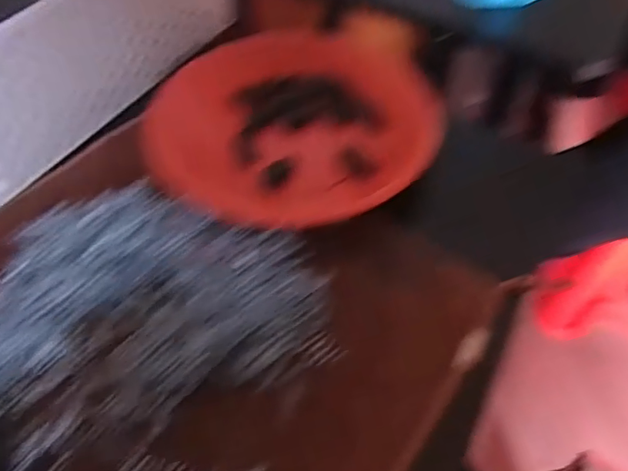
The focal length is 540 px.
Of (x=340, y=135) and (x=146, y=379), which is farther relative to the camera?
(x=340, y=135)

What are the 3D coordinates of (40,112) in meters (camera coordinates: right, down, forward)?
(-0.170, -0.076, 0.336)

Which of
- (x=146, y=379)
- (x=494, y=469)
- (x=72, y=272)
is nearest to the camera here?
(x=146, y=379)

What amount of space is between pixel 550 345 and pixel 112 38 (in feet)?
3.14

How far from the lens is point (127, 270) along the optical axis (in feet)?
1.04

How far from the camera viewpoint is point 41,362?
28.6 cm

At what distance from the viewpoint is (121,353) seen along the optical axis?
289 millimetres

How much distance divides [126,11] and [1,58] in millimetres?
97

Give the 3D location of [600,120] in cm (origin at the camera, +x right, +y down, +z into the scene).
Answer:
(57.9, -23.3, 108.9)

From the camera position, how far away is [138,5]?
37.3cm

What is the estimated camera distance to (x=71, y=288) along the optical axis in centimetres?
30.9

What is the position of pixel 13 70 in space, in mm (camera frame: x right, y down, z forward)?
(-170, -93, 304)

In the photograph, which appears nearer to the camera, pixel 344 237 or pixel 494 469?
pixel 344 237

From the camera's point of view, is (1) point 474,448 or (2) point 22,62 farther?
(1) point 474,448

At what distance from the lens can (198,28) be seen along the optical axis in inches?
17.38

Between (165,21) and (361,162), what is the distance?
0.18 metres

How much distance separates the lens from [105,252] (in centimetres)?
32.0

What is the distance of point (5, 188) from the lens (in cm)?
34.9

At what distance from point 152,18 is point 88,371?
9.91 inches

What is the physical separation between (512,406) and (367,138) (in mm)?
813

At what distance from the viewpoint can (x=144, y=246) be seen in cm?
32.2

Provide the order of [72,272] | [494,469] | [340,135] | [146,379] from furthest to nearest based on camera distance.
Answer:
1. [494,469]
2. [340,135]
3. [72,272]
4. [146,379]

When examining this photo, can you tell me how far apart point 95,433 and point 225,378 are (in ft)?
0.22
